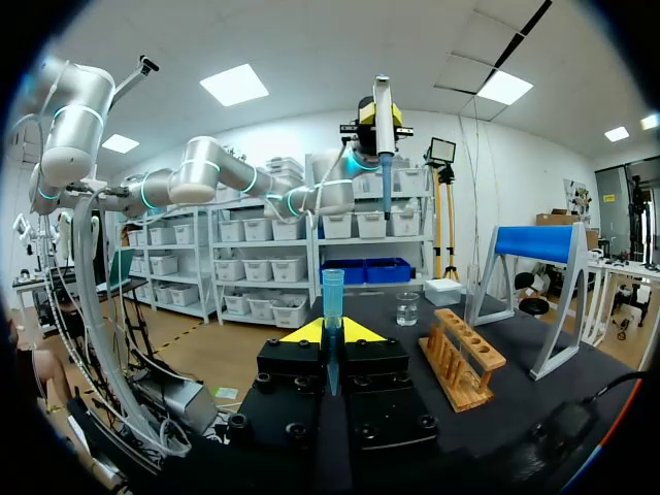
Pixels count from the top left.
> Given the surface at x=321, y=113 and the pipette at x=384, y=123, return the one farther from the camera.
the surface at x=321, y=113
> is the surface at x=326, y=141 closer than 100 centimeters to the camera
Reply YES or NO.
NO
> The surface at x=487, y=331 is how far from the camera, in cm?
about 42 centimeters
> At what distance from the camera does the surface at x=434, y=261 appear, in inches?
about 74 inches
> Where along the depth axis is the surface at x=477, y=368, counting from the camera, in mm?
about 295 millimeters
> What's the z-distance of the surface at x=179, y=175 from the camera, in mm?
about 449 millimeters
